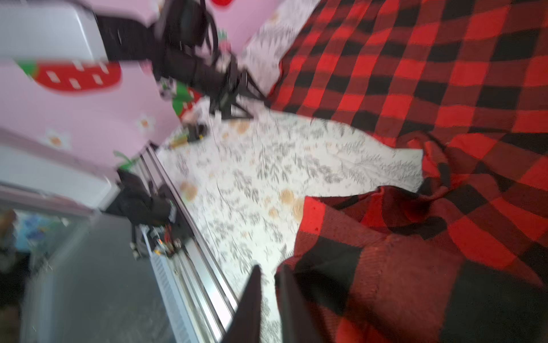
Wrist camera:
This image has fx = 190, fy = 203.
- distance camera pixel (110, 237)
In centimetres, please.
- Somewhere near 53.8 centimetres.
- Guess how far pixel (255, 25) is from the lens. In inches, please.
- The depth is 27.2 inches.
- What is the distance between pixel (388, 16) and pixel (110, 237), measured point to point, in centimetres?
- Roughly 85.2 centimetres.
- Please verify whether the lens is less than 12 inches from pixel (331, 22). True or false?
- False
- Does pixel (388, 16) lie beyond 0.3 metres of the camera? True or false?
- True
